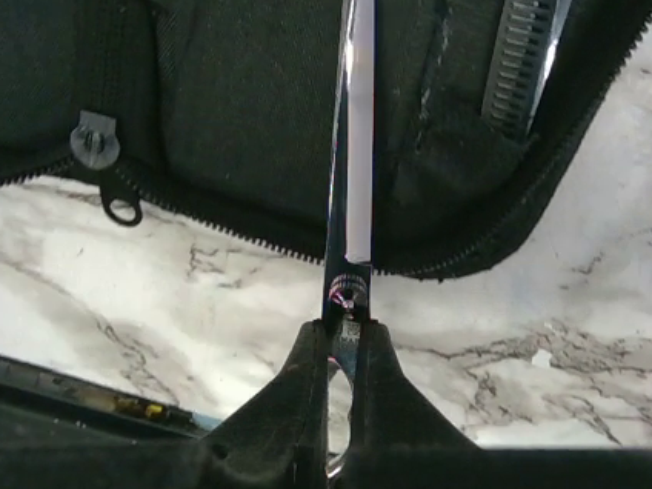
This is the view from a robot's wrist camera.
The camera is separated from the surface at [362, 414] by 3.4 in.
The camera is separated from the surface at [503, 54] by 4.5 in.
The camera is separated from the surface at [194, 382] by 7.9 in.
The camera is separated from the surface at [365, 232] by 5.3 in.
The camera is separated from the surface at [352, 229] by 5.3 in.
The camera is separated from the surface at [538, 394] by 7.0 in.
